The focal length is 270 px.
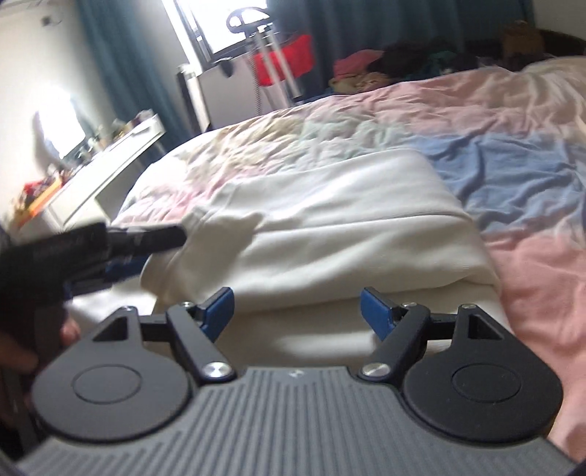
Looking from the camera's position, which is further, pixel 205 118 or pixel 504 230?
pixel 205 118

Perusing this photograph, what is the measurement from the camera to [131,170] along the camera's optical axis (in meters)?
1.813

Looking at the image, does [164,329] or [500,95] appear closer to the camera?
[164,329]

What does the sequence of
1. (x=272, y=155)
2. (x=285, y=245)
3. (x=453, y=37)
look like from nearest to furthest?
1. (x=285, y=245)
2. (x=272, y=155)
3. (x=453, y=37)

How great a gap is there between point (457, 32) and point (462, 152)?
147.6cm

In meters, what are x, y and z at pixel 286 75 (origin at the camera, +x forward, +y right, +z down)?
(1.206, -0.062, -0.760)

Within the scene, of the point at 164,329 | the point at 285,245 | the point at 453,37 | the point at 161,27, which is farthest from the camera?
the point at 161,27

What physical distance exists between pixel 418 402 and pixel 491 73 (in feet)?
2.417

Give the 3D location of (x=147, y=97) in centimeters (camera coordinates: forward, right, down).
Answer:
(159.9, -110.9, -95.5)

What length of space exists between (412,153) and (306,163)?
218 mm

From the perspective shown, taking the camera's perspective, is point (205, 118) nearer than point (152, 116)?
Yes

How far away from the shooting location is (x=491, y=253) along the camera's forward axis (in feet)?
0.691

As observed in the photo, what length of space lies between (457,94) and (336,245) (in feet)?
1.720

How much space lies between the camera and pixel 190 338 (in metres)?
0.070

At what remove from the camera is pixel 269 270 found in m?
0.212

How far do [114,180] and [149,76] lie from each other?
2.611ft

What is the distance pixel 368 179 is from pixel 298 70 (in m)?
1.176

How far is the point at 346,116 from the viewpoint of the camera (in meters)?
0.536

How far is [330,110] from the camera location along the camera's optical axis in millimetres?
571

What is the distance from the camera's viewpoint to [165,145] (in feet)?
5.904

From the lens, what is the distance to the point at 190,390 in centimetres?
4.9

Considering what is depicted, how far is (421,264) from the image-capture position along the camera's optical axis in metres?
0.170

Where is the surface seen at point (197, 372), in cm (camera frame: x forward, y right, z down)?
(5.6, -2.5, 3.5)
